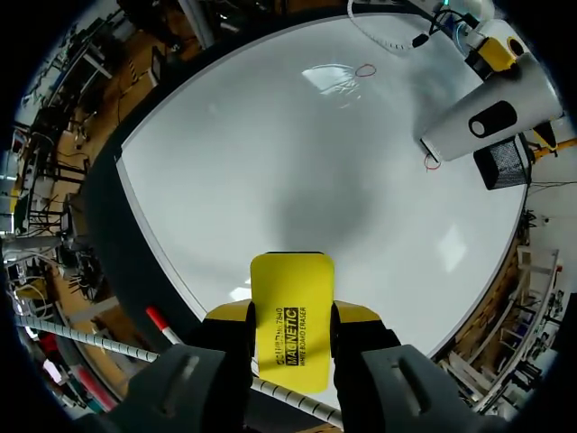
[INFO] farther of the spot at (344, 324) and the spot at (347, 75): the spot at (347, 75)
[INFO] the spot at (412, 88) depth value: 19.6cm
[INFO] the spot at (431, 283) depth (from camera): 19.4cm
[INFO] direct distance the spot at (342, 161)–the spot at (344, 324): 16.6cm
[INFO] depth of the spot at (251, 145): 19.5cm
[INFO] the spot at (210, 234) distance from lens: 19.5cm
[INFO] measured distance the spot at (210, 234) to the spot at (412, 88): 35.1cm
